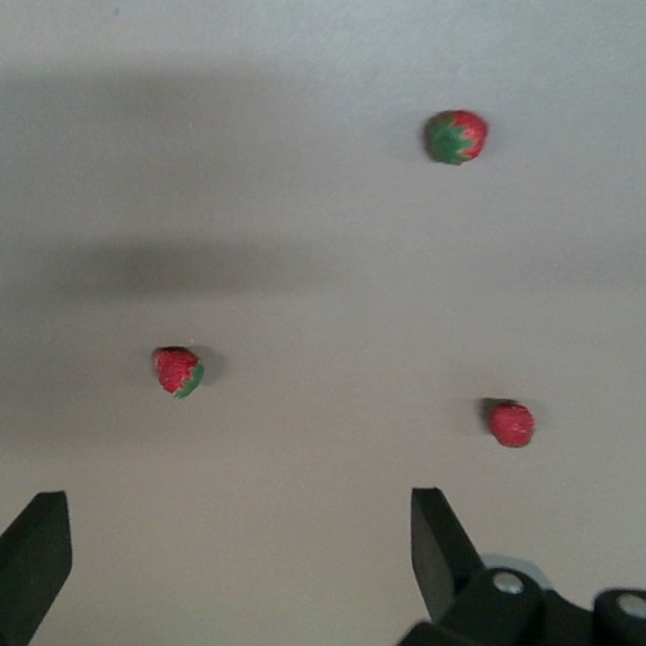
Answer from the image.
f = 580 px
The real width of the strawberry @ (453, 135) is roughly 35 mm.
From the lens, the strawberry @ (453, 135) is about 336 mm away.
